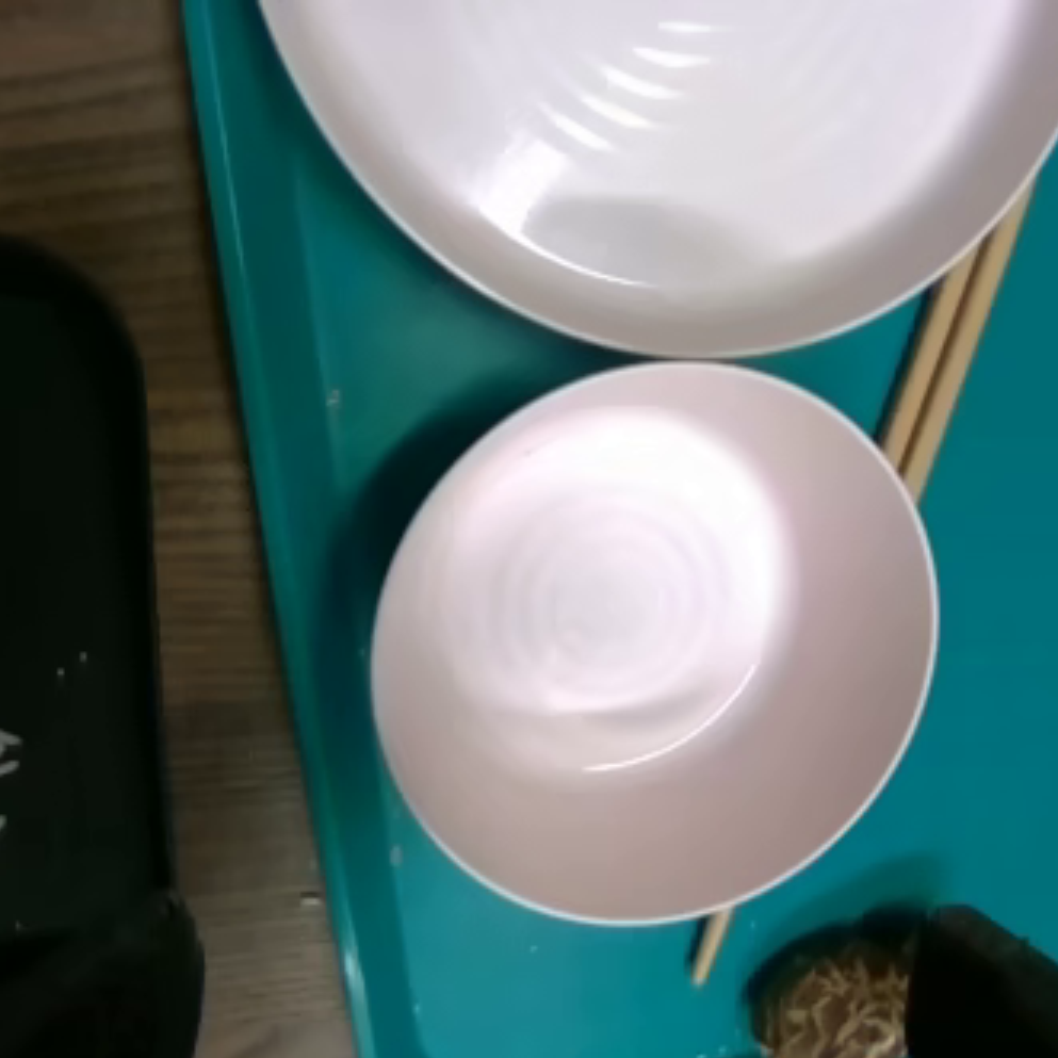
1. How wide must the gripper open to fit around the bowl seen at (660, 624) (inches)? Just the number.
4.7
